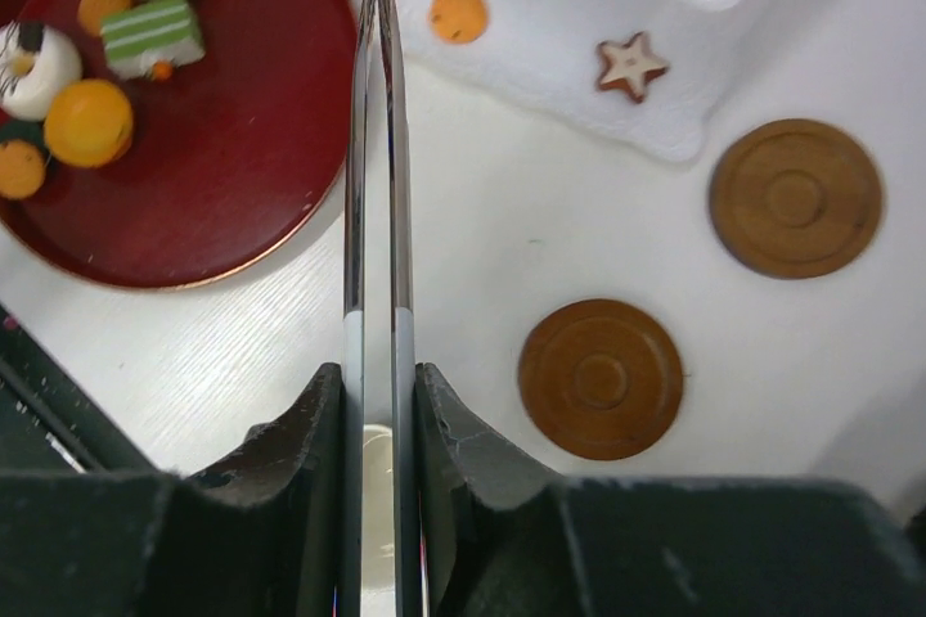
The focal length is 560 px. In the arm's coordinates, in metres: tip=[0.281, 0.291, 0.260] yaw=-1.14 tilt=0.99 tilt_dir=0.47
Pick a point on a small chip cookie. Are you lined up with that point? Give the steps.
Small chip cookie: pixel (14, 160)
Spot straight below the gripper: (407, 370)
Gap right in the picture ≈ -0.283 m
Gap up in the picture ≈ 0.151 m
Picture right, in the arm's axes = (cos(yaw), sin(yaw)) = (cos(-1.14), sin(-1.14)) = (0.418, -0.909)
Picture up, in the arm's axes = (-sin(yaw), cos(yaw)) = (0.909, 0.418)
Move = gap right · picture right + gap up · picture up = -0.283 · (0.418, -0.909) + 0.151 · (0.909, 0.418) = (0.019, 0.320) m
New position = tip + move = (0.281, 0.291) + (0.019, 0.320) = (0.300, 0.611) m
Distance to move = √(0.019² + 0.320²) = 0.321 m
Lined up (within 0.02 m)? 0.321 ≥ 0.02, so no
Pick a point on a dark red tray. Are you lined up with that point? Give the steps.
Dark red tray: pixel (158, 221)
Spot straight below the gripper: (407, 370)
Gap right in the picture ≈ -0.182 m
Gap up in the picture ≈ 0.109 m
Picture right, in the arm's axes = (cos(yaw), sin(yaw)) = (cos(-1.14), sin(-1.14)) = (0.418, -0.909)
Picture up, in the arm's axes = (-sin(yaw), cos(yaw)) = (0.909, 0.418)
Move = gap right · picture right + gap up · picture up = -0.182 · (0.418, -0.909) + 0.109 · (0.909, 0.418) = (0.023, 0.211) m
New position = tip + move = (0.281, 0.291) + (0.023, 0.211) = (0.304, 0.502) m
Distance to move = √(0.023² + 0.211²) = 0.212 m
Lined up (within 0.02 m)? 0.212 ≥ 0.02, so no
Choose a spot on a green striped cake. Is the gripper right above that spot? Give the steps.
Green striped cake: pixel (151, 35)
Spot straight below the gripper: (407, 370)
Gap right in the picture ≈ -0.178 m
Gap up in the picture ≈ 0.234 m
Picture right, in the arm's axes = (cos(yaw), sin(yaw)) = (cos(-1.14), sin(-1.14)) = (0.418, -0.909)
Picture up, in the arm's axes = (-sin(yaw), cos(yaw)) = (0.909, 0.418)
Move = gap right · picture right + gap up · picture up = -0.178 · (0.418, -0.909) + 0.234 · (0.909, 0.418) = (0.138, 0.260) m
New position = tip + move = (0.281, 0.291) + (0.138, 0.260) = (0.419, 0.551) m
Distance to move = √(0.138² + 0.260²) = 0.294 m
Lined up (within 0.02 m)? 0.294 ≥ 0.02, so no
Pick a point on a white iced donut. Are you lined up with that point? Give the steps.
White iced donut: pixel (30, 61)
Spot straight below the gripper: (407, 370)
Gap right in the picture ≈ -0.265 m
Gap up in the picture ≈ 0.218 m
Picture right, in the arm's axes = (cos(yaw), sin(yaw)) = (cos(-1.14), sin(-1.14)) = (0.418, -0.909)
Picture up, in the arm's axes = (-sin(yaw), cos(yaw)) = (0.909, 0.418)
Move = gap right · picture right + gap up · picture up = -0.265 · (0.418, -0.909) + 0.218 · (0.909, 0.418) = (0.087, 0.332) m
New position = tip + move = (0.281, 0.291) + (0.087, 0.332) = (0.368, 0.623) m
Distance to move = √(0.087² + 0.332²) = 0.343 m
Lined up (within 0.02 m)? 0.343 ≥ 0.02, so no
